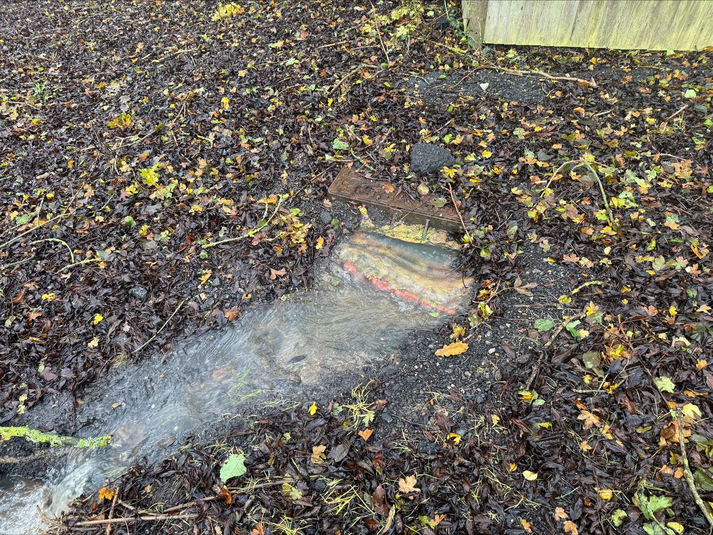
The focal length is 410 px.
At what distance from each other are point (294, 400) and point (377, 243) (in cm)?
132

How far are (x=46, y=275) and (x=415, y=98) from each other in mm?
3601

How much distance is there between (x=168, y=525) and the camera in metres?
2.06

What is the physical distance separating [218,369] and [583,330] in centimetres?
230

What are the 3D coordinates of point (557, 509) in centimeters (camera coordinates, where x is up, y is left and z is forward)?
(-112, -93, 192)

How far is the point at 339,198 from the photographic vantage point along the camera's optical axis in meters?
3.43

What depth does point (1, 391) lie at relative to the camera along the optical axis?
264 centimetres

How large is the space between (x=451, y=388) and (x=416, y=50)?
12.9 feet

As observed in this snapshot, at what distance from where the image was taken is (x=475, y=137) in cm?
367

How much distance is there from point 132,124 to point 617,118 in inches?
184

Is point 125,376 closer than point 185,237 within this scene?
Yes

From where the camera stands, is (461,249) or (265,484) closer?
(265,484)

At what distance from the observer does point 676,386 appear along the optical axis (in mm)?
2199

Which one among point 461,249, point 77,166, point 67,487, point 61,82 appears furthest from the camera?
point 61,82

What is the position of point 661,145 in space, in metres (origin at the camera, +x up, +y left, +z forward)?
(0.99, -2.49, 3.38)

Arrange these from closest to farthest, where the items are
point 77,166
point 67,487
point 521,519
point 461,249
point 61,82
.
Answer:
point 521,519 < point 67,487 < point 461,249 < point 77,166 < point 61,82

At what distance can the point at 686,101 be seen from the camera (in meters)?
3.72

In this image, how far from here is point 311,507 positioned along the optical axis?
2.04 metres

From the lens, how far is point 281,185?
3.56m

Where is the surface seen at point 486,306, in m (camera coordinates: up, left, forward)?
(-0.25, -0.83, 2.64)

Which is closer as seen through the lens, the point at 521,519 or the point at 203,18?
the point at 521,519

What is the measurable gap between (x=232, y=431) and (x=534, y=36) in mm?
4792

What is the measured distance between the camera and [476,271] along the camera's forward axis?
2893 millimetres
